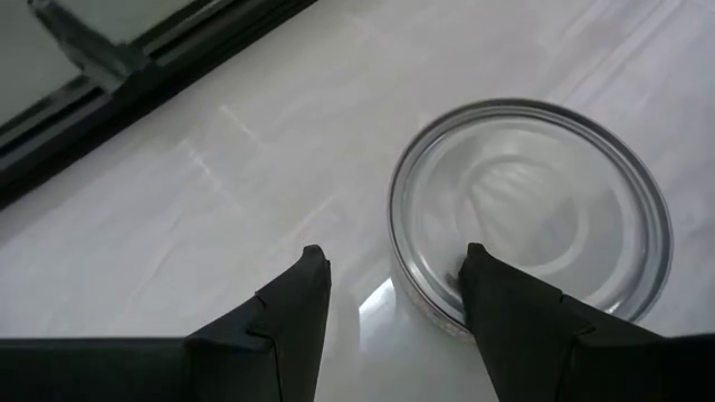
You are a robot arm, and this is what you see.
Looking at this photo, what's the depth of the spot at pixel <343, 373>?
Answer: 129 millimetres
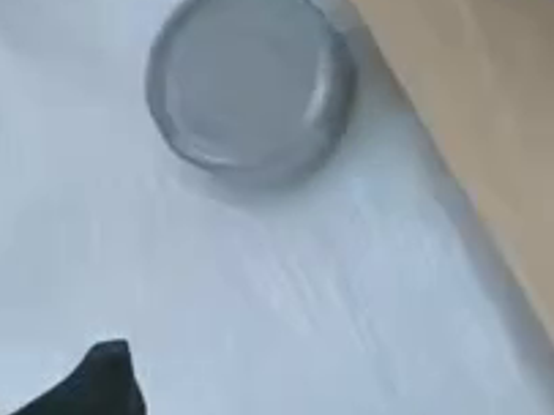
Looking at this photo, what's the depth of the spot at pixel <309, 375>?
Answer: 369 millimetres
